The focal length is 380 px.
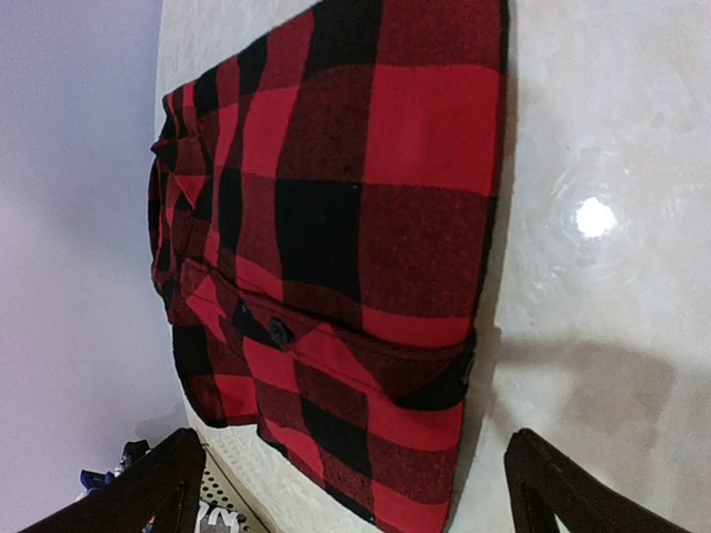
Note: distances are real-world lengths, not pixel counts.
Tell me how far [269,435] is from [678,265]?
0.238 meters

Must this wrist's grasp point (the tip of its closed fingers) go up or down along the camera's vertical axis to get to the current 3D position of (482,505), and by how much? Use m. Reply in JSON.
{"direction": "down", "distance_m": 0.058}

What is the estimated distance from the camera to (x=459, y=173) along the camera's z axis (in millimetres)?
109

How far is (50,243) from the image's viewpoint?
0.416 m

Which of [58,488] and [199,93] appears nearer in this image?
[199,93]

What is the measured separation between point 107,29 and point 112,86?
0.297 feet

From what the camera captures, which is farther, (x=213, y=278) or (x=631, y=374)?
(x=213, y=278)

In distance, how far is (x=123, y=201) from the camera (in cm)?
47.8

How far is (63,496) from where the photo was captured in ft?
1.487

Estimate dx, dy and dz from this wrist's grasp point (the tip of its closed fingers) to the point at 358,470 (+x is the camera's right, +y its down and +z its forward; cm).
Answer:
(0.2, 4.9, 7.2)

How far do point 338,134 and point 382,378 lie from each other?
0.272ft

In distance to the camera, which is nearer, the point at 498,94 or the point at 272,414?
the point at 498,94

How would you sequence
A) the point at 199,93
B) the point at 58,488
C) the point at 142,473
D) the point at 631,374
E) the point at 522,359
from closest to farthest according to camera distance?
the point at 142,473 → the point at 631,374 → the point at 522,359 → the point at 199,93 → the point at 58,488

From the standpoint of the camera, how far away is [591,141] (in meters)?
0.092

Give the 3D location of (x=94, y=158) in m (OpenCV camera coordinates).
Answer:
(-0.364, -0.145, 0.436)

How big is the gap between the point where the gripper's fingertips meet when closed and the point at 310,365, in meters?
0.062

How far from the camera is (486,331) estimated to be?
131mm

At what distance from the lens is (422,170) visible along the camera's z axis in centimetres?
11.1

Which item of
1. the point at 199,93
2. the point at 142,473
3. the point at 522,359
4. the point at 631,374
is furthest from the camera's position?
the point at 199,93

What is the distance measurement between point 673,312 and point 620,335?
0.061 feet

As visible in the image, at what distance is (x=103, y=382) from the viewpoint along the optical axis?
0.498 metres

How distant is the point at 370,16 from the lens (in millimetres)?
111

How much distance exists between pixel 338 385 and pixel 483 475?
75mm

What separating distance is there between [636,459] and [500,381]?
0.059 meters

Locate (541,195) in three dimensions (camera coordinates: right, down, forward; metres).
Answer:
(0.059, -0.020, 0.108)

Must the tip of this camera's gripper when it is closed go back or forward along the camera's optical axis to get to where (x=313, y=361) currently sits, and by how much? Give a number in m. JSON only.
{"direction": "forward", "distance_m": 0.054}

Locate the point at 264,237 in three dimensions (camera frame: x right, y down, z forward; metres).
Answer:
(-0.037, -0.010, 0.154)
